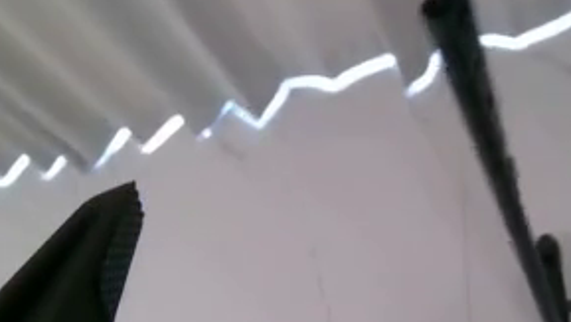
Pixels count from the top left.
1. Relative to the camera, is the spot at (309, 42) farther off than the spot at (512, 182)? (yes/no)
yes
2. Range to the spot at (370, 127)?
140cm
3. How far does the spot at (496, 253) lie from the point of view of this shot?
111cm
4. I want to know how far the spot at (249, 241) is from the camera.
137cm
5. From the viewpoint of this shot, is the spot at (350, 107) under 70cm away? (yes/no)
no
6. How far is the spot at (194, 192) from me, looking through this camera?
152cm
